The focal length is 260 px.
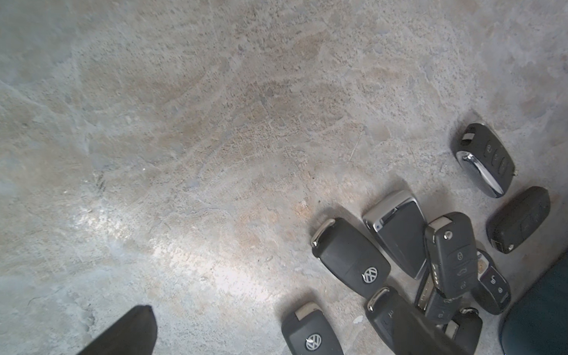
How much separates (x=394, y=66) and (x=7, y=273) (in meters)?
0.249

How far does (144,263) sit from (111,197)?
1.61 inches

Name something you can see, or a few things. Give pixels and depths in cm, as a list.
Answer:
- car keys (350, 256): 17.9 cm

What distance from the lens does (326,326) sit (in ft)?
0.614

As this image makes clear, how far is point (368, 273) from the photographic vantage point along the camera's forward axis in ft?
0.615

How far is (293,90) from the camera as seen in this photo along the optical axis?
0.155 meters

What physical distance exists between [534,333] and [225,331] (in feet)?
0.981

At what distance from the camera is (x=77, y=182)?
0.128 meters

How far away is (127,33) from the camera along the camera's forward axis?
0.394 ft

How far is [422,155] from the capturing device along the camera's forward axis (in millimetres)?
201

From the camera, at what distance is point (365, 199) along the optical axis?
0.632 ft

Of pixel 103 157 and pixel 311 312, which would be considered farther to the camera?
pixel 311 312

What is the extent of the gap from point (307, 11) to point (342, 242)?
136 mm

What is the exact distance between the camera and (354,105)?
0.171 metres

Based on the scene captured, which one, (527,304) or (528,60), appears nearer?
(528,60)

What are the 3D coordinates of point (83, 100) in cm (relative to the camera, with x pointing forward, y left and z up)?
(12.0, 9.8, 3.5)

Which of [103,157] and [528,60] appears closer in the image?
[103,157]

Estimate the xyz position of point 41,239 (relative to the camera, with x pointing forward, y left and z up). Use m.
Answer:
(0.128, 0.125, -0.030)
